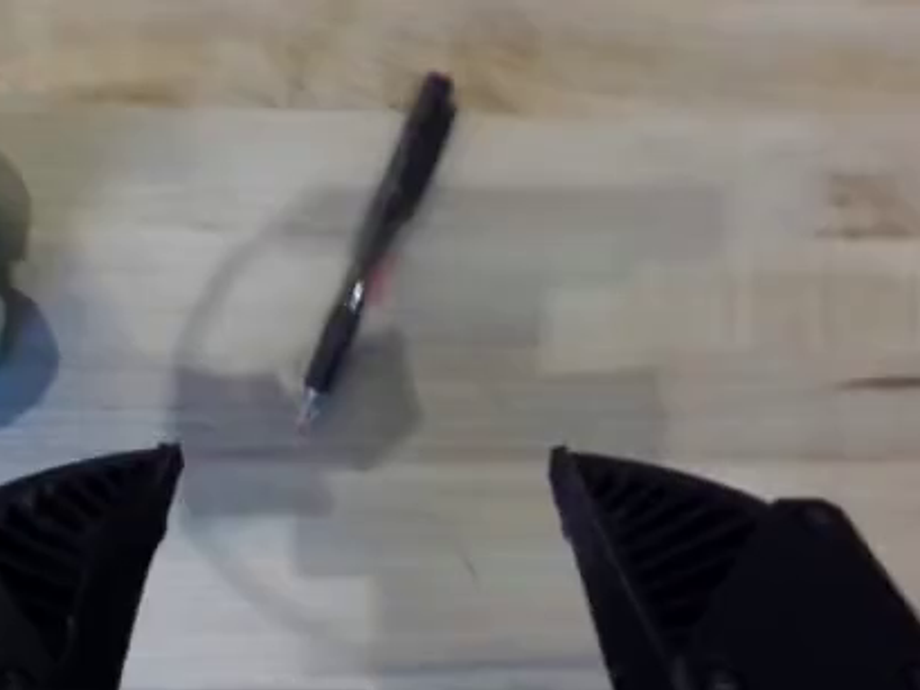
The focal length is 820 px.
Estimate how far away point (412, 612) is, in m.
0.333
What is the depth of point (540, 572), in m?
0.334
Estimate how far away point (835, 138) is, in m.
0.321
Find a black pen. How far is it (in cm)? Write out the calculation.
Position in the image: (433, 111)
Opposite edges: (300, 426), (449, 78)
Size in pixels = sqrt((449 - 300)^2 + (426 - 78)^2) = 379 px
Actual size: about 14.2 cm
Distance = focal length * actual size / size in pixels = 820 * 14.2 / 379 = 30.7 cm
